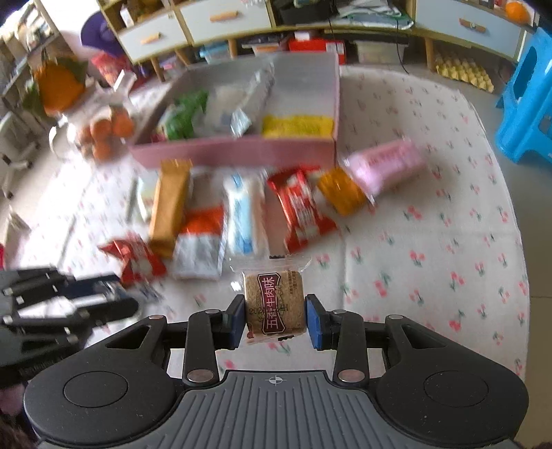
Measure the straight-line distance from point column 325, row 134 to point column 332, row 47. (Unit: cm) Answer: 85.5 cm.
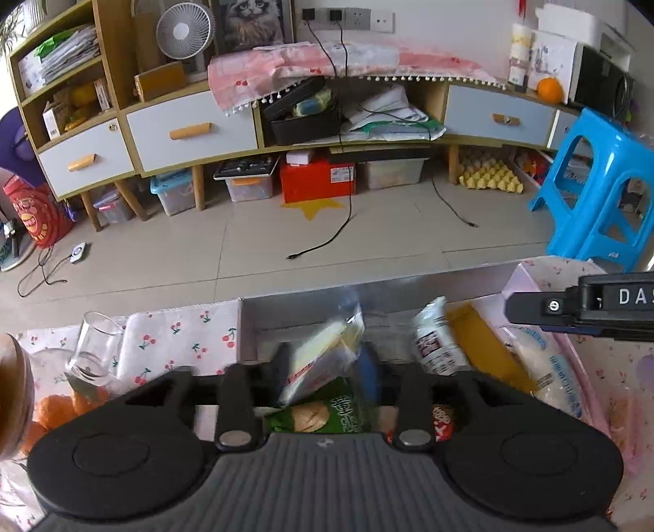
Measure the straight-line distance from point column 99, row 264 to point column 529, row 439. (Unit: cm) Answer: 106.6 cm.
